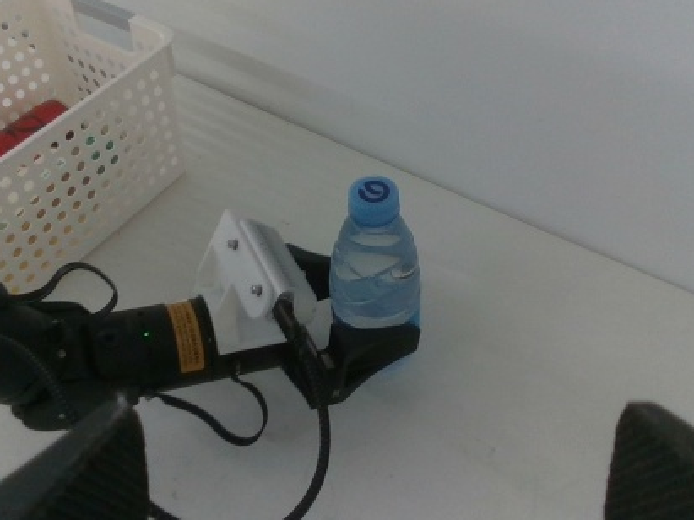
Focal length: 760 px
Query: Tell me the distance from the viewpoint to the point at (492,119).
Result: 646 millimeters
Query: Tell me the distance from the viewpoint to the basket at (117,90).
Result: 591 millimeters
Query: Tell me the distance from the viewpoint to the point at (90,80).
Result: 726 millimeters
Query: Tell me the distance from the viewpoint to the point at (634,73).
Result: 536 millimeters
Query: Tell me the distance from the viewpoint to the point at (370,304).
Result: 502 millimeters
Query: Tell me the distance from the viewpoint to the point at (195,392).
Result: 580 millimeters
